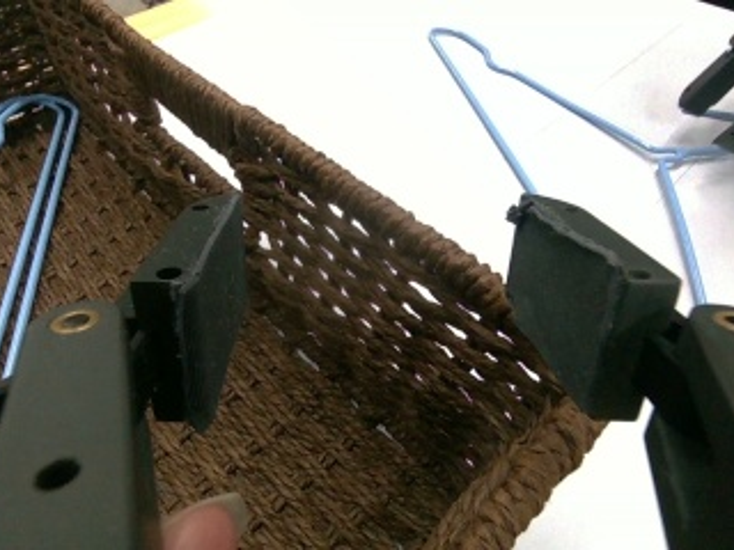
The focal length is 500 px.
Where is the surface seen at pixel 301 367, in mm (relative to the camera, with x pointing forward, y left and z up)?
(234, 31, -44)

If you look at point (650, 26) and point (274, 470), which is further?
point (650, 26)

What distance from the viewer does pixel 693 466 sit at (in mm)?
70

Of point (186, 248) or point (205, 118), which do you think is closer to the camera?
point (186, 248)

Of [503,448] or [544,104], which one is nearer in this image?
[503,448]

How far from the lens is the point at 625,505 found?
0.206 metres

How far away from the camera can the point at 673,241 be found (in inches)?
11.81

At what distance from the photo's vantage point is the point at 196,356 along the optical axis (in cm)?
8.0

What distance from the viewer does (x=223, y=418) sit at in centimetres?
21.7

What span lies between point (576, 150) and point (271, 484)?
0.293 metres

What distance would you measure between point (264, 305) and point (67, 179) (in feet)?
0.545

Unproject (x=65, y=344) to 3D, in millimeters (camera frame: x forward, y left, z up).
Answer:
(68, 42, -10)

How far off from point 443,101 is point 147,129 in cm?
22.0

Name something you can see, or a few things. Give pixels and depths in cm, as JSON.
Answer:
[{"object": "brown woven wicker basket", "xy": [365, 230], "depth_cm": 15.6}]

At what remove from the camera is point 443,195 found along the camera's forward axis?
1.030 feet

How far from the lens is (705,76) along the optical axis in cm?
34.2

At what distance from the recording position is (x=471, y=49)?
1.413ft
